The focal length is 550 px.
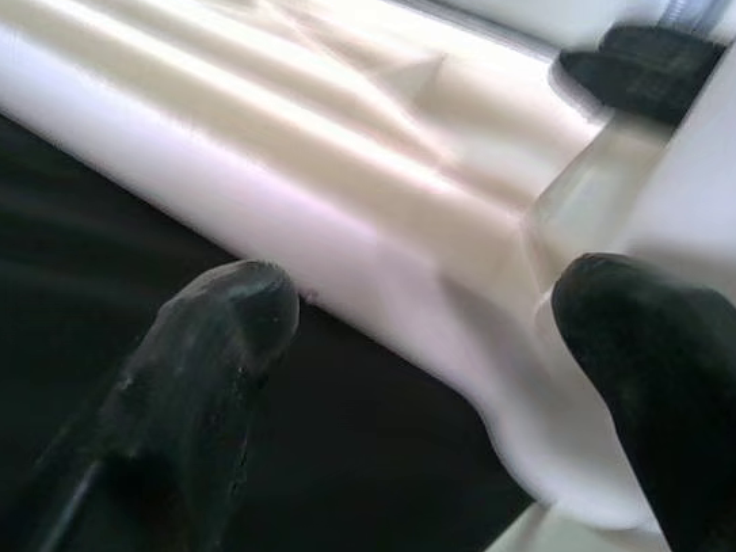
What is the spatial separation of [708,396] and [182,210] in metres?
0.18

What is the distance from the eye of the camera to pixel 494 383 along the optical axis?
0.555 ft

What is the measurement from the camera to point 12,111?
0.23 m

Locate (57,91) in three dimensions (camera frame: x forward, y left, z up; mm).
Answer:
(209, 118, 70)

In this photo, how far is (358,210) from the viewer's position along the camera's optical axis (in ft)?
0.56

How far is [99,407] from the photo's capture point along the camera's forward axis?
0.06 m

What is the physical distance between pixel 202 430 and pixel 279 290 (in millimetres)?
33

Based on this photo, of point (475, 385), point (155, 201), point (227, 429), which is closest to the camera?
point (227, 429)

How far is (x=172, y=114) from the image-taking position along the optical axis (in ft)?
0.63

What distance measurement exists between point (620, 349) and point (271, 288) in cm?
5.4

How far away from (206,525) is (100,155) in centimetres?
18.8

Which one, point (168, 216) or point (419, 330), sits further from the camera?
point (168, 216)

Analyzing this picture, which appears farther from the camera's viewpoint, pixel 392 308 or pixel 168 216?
pixel 168 216

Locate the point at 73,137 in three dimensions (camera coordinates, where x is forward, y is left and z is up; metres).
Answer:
(0.217, 0.116, 0.055)

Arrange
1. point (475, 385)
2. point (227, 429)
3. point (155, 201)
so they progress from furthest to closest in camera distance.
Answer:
point (155, 201) > point (475, 385) > point (227, 429)

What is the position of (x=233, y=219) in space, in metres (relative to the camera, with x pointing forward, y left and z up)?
(0.195, 0.047, 0.020)

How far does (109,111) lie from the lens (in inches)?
7.97

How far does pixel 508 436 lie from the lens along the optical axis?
167 millimetres

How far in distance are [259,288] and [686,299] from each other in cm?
6.1

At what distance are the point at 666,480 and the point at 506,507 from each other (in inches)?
4.18

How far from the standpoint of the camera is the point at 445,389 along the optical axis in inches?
7.34

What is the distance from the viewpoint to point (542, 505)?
169 mm
